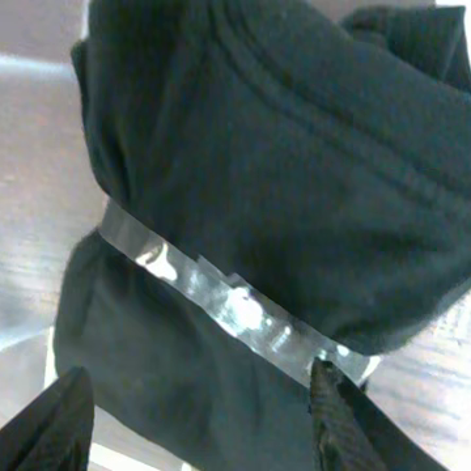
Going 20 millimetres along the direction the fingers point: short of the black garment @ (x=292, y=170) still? yes
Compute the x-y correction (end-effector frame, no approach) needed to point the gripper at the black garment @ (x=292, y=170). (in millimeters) right 28 millimetres, up 41 millimetres
